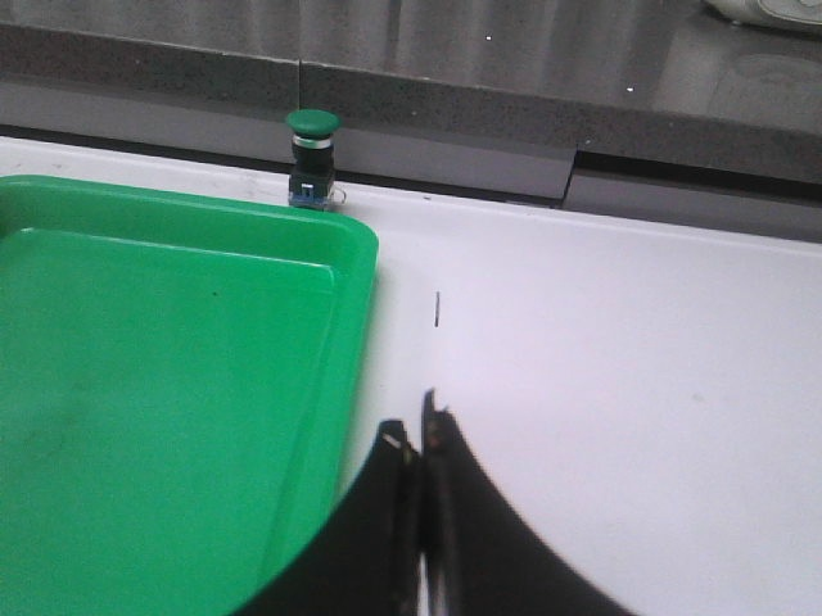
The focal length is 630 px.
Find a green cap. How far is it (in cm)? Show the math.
Location: (310, 122)
Edges: (288, 123), (339, 123)
Size in the image = 339 - 288 = 51 px
True size ≈ 3.5 cm
Distance = focal length * true size / size in the image = 630 * 3.5 / 51 = 43.2 cm
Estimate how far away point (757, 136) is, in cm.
48.6
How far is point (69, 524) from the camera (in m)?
0.25
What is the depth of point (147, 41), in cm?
48.1
